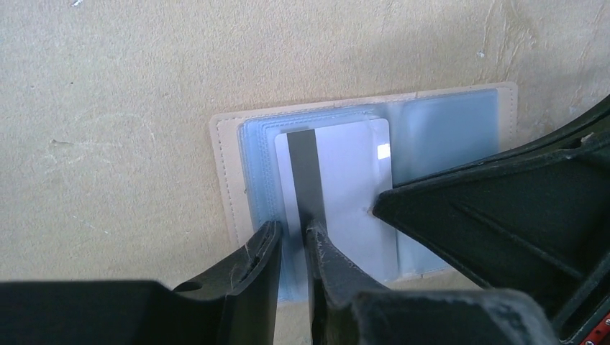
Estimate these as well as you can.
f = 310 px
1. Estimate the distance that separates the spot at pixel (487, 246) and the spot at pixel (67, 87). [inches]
About 7.4 inches
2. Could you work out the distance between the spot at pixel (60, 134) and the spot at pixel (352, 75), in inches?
About 5.3 inches
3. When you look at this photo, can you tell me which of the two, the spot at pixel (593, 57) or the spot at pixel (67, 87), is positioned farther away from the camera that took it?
The spot at pixel (593, 57)
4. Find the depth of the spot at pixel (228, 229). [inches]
About 6.1 inches
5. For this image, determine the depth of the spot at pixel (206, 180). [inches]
About 5.9 inches
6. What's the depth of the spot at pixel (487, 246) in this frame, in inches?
About 4.8 inches
